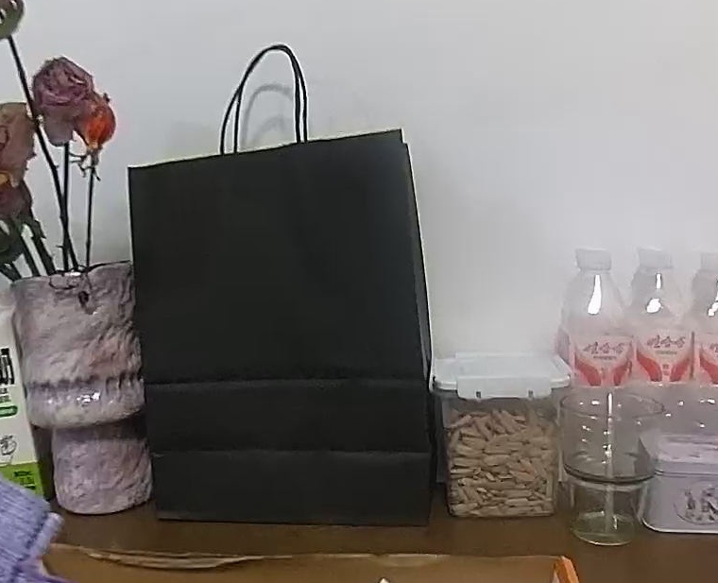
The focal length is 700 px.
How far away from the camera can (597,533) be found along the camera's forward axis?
1.720 feet

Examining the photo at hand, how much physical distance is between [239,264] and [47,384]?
0.718 ft

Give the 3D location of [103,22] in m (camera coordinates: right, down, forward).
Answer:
(-0.260, -0.312, 0.705)

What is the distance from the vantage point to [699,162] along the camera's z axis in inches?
24.80

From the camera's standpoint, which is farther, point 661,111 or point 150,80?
point 150,80

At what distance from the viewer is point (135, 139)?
2.334 ft

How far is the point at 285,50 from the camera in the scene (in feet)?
2.132

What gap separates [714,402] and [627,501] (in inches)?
5.75

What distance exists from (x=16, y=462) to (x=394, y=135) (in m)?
0.500

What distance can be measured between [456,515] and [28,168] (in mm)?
509

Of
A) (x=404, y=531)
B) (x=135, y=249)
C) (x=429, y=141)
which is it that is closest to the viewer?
(x=404, y=531)

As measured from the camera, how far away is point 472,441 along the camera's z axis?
57.6cm

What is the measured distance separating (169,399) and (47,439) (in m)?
0.189

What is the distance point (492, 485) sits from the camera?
578 mm

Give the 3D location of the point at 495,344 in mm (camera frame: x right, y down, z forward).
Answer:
(133, 47, 677)

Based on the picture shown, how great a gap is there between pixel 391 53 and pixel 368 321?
0.912ft

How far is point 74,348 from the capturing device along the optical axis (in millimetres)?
611

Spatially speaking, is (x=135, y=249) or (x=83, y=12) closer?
(x=135, y=249)

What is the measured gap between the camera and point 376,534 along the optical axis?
1.846 ft

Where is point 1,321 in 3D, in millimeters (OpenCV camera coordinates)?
(-362, 17, 657)

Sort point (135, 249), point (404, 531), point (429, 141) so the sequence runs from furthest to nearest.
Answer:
point (429, 141) > point (135, 249) > point (404, 531)

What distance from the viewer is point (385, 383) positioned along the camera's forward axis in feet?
1.891

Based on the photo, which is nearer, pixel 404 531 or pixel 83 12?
pixel 404 531
